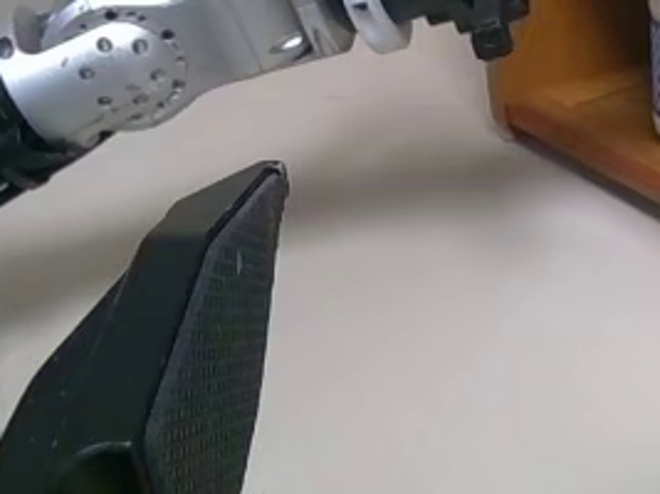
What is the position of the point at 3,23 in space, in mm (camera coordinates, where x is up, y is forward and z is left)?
(81, 366, 116)

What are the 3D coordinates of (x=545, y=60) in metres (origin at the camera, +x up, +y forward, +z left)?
(0.095, 0.485, -0.109)

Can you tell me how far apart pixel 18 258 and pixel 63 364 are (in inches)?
17.22

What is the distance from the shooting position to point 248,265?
3.93 inches

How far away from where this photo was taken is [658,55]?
1.243 ft

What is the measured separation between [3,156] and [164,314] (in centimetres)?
30.7

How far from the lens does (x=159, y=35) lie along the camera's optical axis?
13.82 inches

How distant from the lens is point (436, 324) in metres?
0.39

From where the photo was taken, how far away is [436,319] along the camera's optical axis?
1.287ft

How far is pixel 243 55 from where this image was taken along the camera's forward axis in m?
0.36

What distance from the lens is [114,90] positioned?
36.1cm

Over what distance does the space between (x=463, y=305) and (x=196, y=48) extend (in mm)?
145

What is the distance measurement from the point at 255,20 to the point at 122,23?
4.5cm

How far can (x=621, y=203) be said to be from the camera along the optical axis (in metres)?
0.44

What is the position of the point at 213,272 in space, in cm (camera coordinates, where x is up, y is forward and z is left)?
(-0.2, 8.9, 1.0)

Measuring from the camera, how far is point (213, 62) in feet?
1.18
